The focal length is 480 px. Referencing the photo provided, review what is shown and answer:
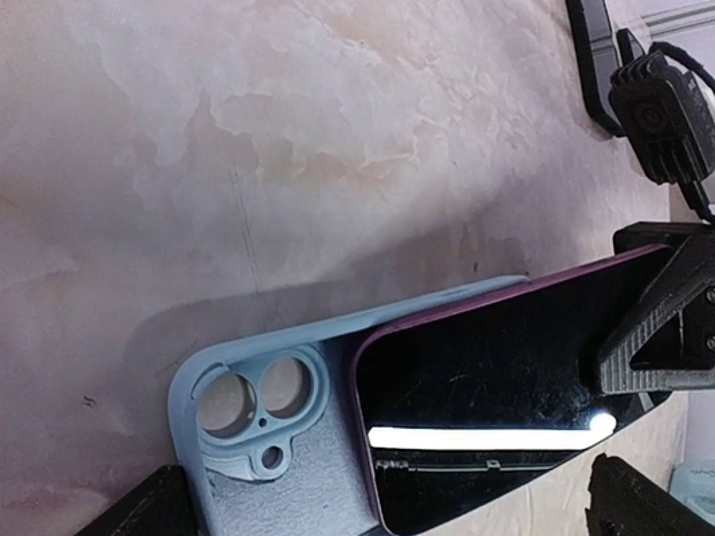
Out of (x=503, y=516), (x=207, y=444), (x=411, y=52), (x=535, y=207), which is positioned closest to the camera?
(x=207, y=444)

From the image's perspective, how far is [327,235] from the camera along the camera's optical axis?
136 mm

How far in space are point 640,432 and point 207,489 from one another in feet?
1.265

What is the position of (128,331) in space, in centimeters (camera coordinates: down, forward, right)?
(1.4, 9.7, -5.1)

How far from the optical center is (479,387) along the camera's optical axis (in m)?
0.134

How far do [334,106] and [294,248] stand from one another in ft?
0.154

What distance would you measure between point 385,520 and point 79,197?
0.387ft

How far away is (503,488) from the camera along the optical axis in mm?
140

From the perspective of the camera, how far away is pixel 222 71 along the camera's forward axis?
0.376 ft

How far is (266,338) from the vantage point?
115 mm

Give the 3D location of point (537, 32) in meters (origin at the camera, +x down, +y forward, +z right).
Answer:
(-0.143, 0.250, 0.108)

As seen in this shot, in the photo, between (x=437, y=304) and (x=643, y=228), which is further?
(x=643, y=228)

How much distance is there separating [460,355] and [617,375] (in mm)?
65

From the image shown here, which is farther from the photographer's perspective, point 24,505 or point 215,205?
point 215,205

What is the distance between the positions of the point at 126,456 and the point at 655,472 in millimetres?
503

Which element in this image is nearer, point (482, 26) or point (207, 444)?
point (207, 444)

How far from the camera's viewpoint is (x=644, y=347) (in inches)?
6.21

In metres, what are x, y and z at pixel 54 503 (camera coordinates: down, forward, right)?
(0.051, 0.080, -0.066)

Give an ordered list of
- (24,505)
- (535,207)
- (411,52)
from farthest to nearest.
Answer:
(535,207) > (411,52) > (24,505)

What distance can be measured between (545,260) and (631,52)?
31.6 centimetres

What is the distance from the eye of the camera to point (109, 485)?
8.9 centimetres

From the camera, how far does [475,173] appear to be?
18.9cm

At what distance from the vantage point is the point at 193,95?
0.110 meters
